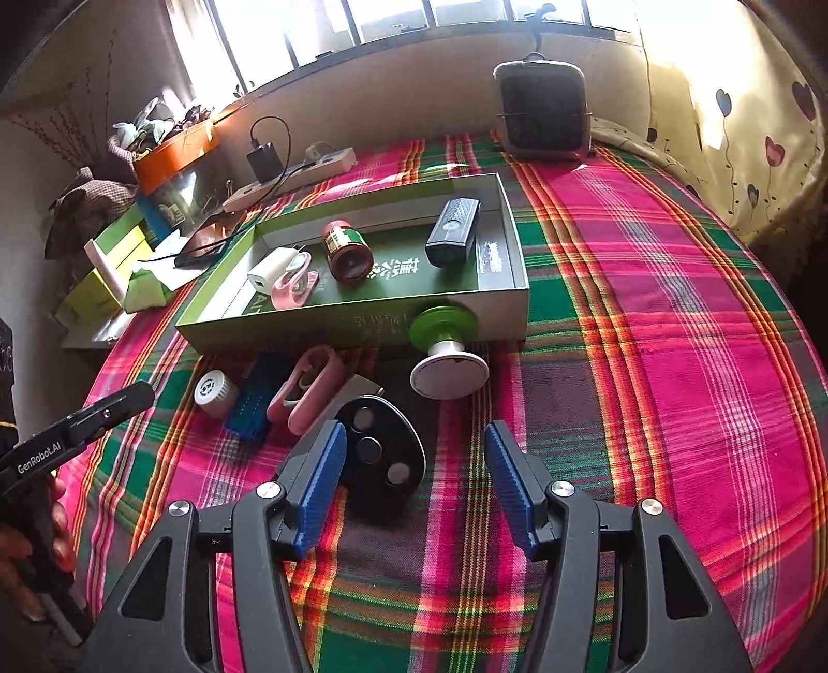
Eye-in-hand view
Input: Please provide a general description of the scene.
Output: A black gripper extends over a table covered with brightly coloured plaid fabric. An open, shallow green and white box holds several small items, and further objects lie in front of it. Sunlight enters through a window behind the table, and a pale curtain decorated with hearts hangs at the right.
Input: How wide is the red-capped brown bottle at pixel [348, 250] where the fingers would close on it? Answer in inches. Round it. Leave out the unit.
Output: 1
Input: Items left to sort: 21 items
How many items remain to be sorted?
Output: There are 21 items left to sort.
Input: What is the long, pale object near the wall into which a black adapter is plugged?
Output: A power strip
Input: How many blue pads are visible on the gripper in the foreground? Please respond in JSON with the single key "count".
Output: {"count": 2}
